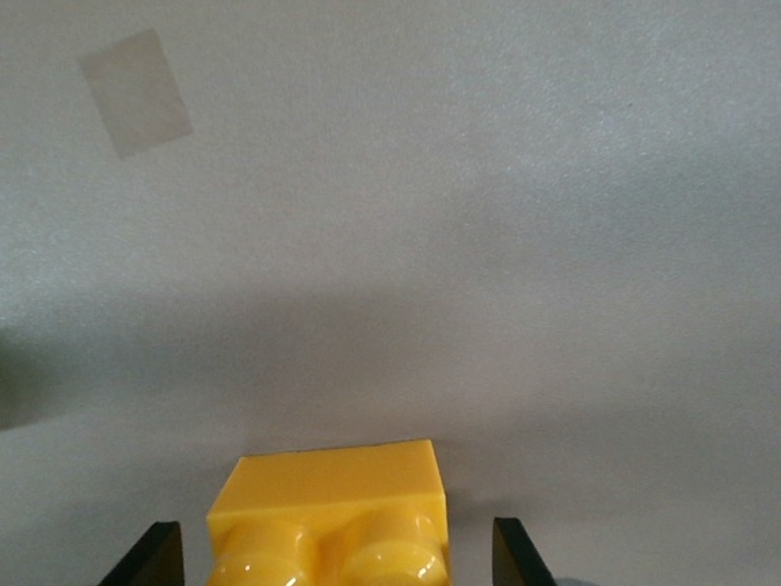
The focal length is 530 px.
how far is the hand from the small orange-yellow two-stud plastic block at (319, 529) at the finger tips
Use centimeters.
around 2.8 centimeters
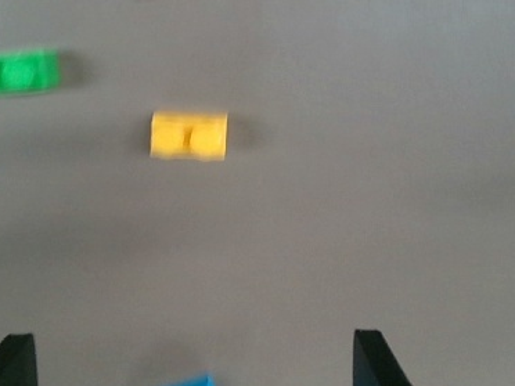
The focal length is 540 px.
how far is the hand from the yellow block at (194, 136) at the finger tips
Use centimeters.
around 29.0 centimeters
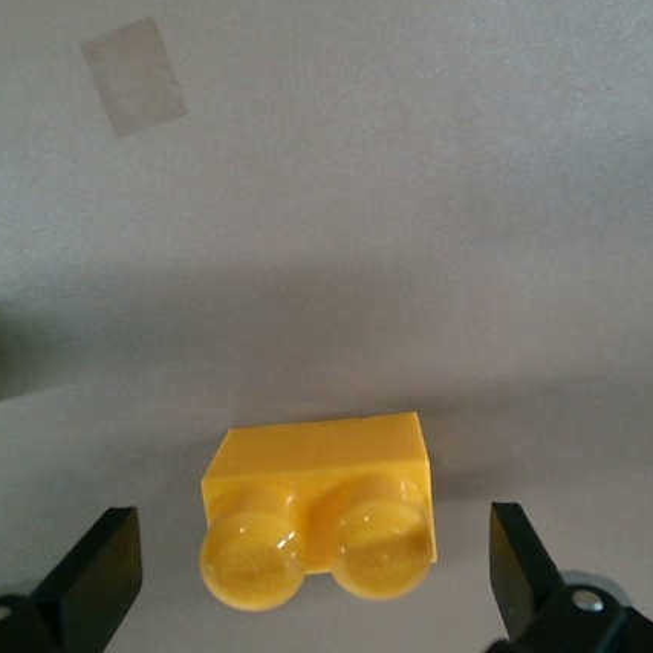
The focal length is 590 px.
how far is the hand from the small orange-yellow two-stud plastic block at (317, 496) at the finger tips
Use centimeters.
around 0.7 centimeters
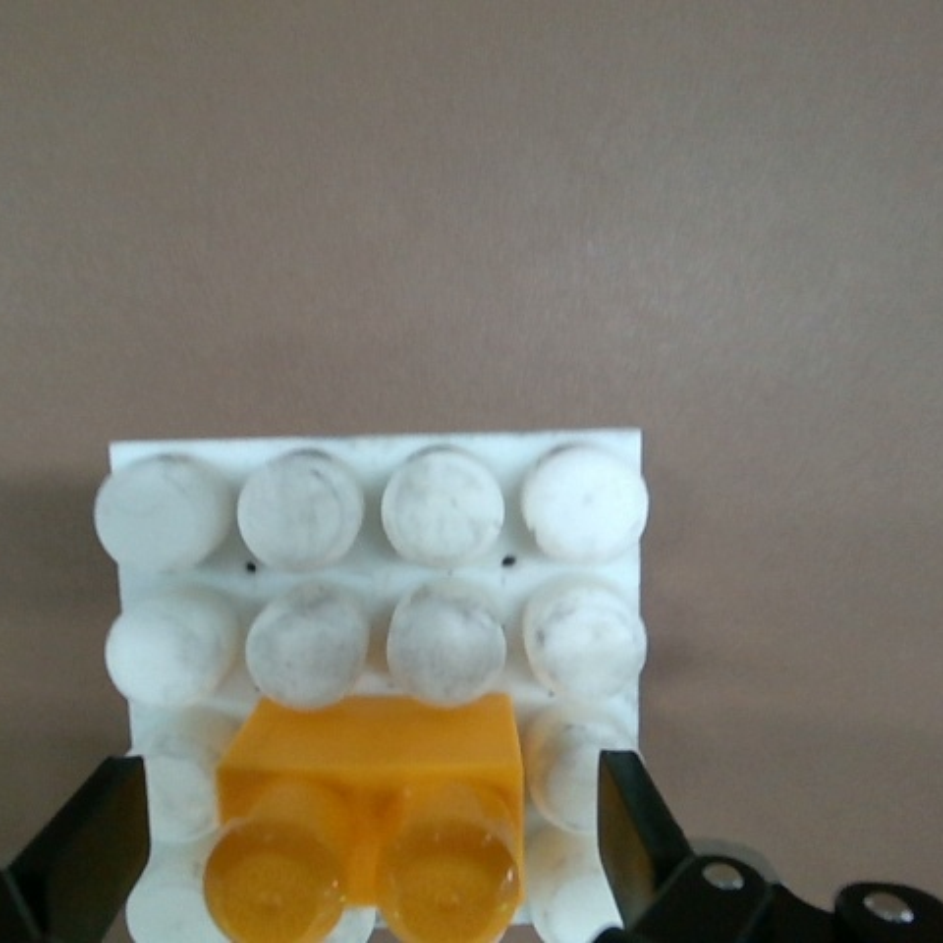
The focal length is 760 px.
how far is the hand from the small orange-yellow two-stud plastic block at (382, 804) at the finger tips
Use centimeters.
around 1.9 centimeters
